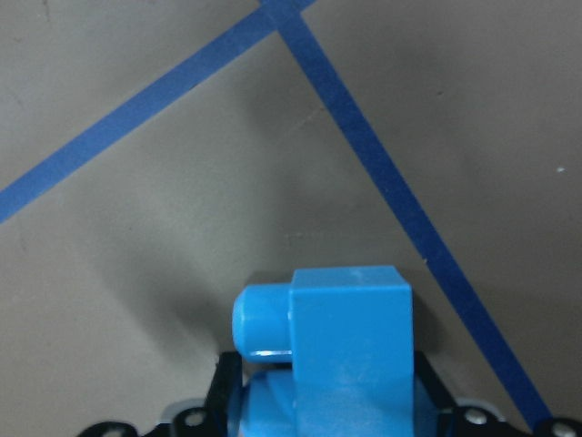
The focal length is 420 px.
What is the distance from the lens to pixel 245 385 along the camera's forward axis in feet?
0.480

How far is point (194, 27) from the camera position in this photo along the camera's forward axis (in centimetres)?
15.4

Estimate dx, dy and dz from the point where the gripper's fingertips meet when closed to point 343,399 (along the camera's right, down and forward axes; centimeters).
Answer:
(0.3, -0.3, -3.1)

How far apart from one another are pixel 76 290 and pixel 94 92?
0.076m

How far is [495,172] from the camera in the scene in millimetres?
156

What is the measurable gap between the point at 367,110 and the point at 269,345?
0.090 meters

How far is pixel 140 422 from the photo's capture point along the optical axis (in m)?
0.169

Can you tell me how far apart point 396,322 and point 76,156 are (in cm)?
13.0

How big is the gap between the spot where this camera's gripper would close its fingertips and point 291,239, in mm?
52

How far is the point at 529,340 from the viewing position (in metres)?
0.162

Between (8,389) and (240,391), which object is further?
(8,389)

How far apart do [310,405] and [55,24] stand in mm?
161

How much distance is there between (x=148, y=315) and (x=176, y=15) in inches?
4.46

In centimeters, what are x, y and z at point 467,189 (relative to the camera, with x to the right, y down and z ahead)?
(6.5, -1.1, 15.7)

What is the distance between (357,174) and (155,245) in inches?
3.22

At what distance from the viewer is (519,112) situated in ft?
0.505

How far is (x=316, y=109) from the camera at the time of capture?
0.156 m

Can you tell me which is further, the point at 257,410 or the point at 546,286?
the point at 546,286

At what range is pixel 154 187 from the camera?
160 mm

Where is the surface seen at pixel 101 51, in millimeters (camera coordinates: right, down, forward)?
(-71, -62, 155)

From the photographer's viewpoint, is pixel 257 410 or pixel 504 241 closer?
pixel 257 410

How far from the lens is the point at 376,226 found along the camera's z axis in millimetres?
159

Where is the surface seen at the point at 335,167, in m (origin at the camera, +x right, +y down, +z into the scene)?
(0.016, -0.020, 0.158)

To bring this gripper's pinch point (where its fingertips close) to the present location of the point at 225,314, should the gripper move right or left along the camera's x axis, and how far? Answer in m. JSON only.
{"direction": "left", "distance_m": 0.039}
